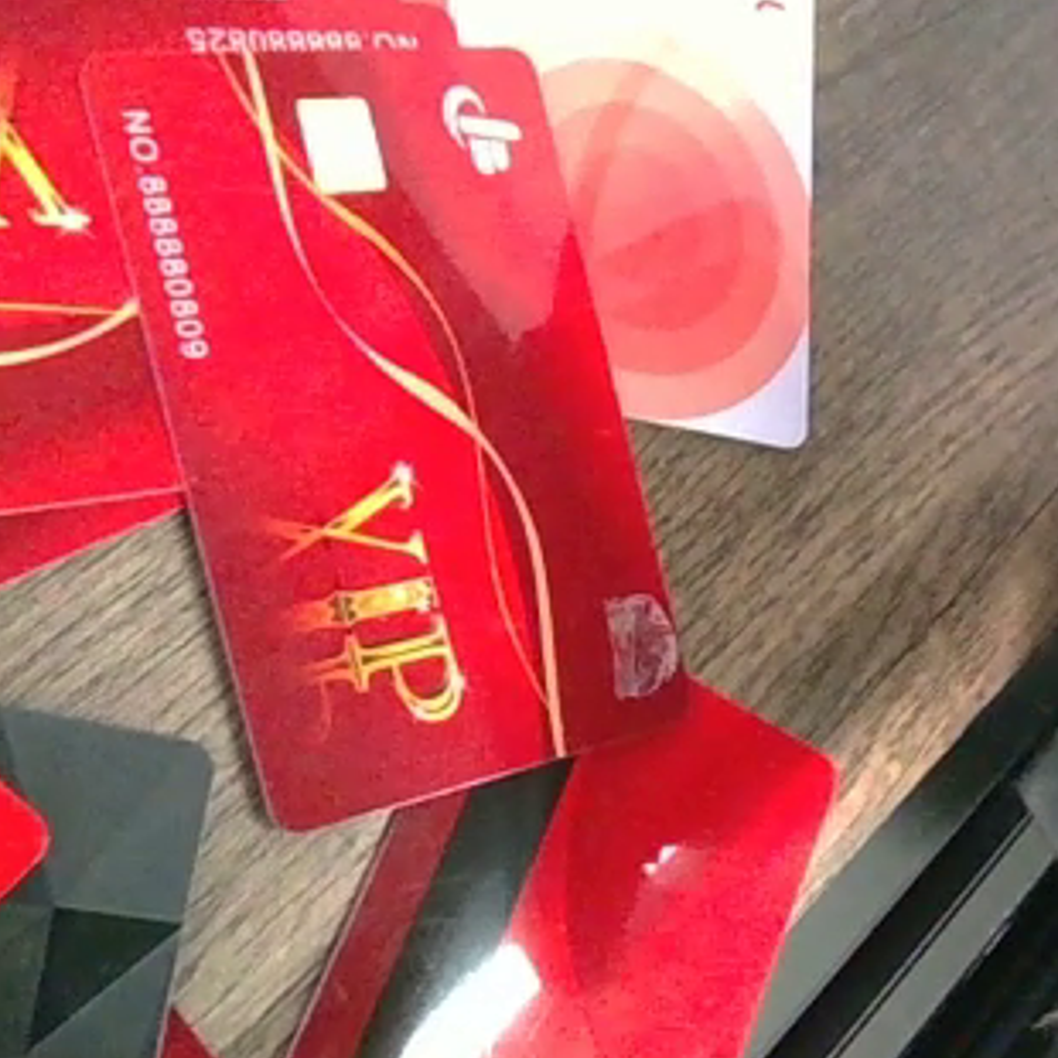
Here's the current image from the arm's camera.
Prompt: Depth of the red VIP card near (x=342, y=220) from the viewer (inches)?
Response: Roughly 6.0 in.

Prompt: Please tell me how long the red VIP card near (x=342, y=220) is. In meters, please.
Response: Best guess, 0.085 m.

